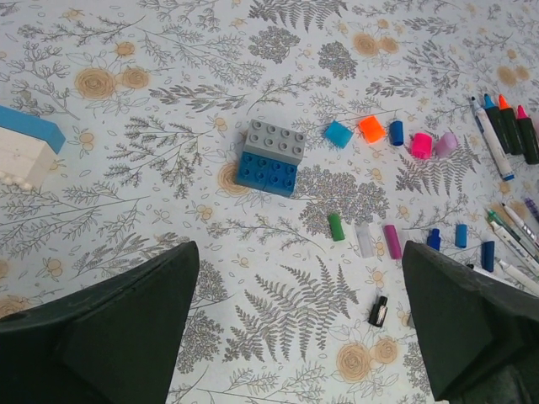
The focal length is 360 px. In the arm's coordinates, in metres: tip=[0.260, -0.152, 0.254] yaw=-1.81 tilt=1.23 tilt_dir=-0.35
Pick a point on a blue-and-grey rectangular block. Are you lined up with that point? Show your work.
Blue-and-grey rectangular block: pixel (8, 118)
Going straight down, the gripper lands at: (229, 299)
Error right in the image: about -0.215 m
Error up in the image: about 0.149 m
Image right, in the arm's axes = (cos(yaw), sin(yaw)) = (cos(-1.81), sin(-1.81)) = (-0.237, -0.972)
Image up, in the arm's axes = (-sin(yaw), cos(yaw)) = (0.972, -0.237)
Move = error right * image right + error up * image up = -0.215 * (-0.237, -0.972) + 0.149 * (0.972, -0.237) = (0.196, 0.174) m
Target = tip + move = (0.260, -0.152) + (0.196, 0.174) = (0.456, 0.022) m
Distance to move = sqrt(0.196^2 + 0.174^2) = 0.262 m
Lined up (within 0.02 m)? 0.262 >= 0.02, so no
